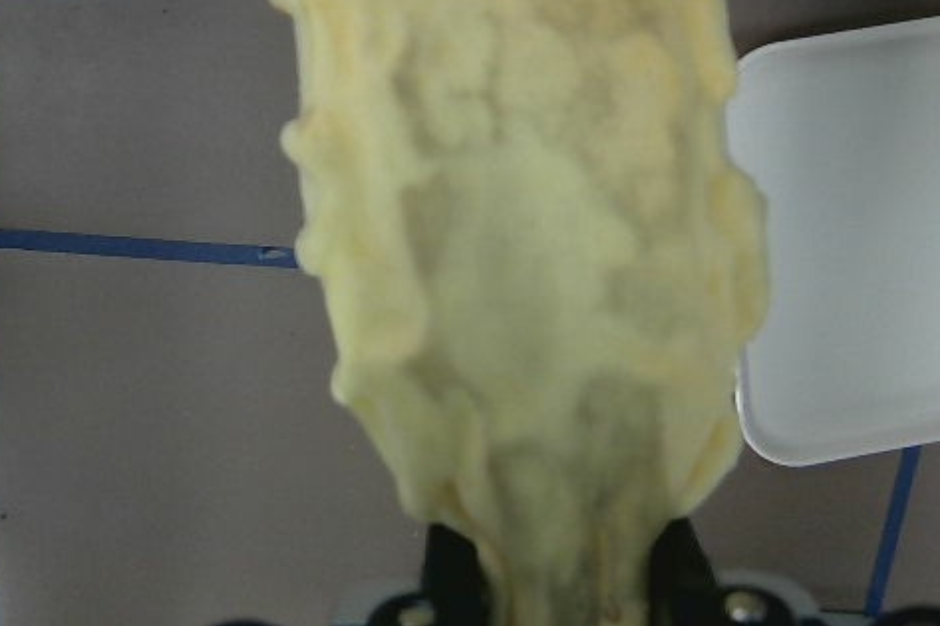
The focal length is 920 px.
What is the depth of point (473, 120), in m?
0.120
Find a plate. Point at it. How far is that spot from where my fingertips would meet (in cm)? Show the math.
Where the fingertips would meet: pixel (552, 533), depth ≈ 16.0 cm
Plate: pixel (933, 156), depth ≈ 45.0 cm
Forward = object depth - fingertip depth = 45.0 - 16.0 = 29.0 cm
Right of the fingertips ≈ 20.6 cm
Down from the fingertips ≈ -7.9 cm
Distance = sqrt(forward^2 + right^2 + down^2) = sqrt(29.0^2 + 20.6^2 + (-7.9)^2) = 36.4 cm
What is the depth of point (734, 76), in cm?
12.9
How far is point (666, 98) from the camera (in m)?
0.122
